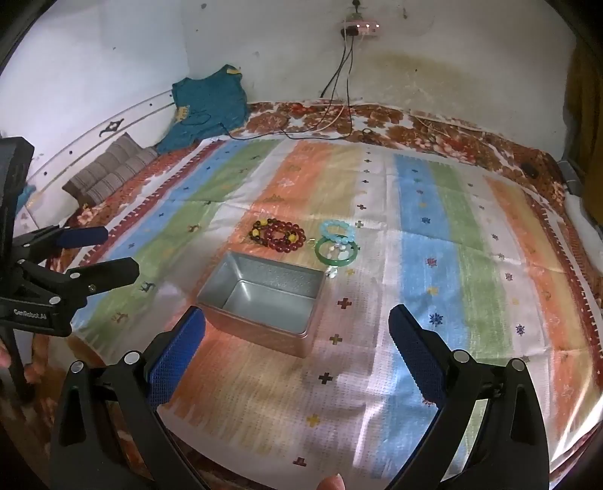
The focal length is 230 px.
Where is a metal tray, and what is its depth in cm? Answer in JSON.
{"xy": [264, 302], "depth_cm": 33.0}
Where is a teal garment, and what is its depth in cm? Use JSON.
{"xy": [216, 99], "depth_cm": 92.1}
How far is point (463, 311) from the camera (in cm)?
29.1
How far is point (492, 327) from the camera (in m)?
0.260
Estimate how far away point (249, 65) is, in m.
0.914
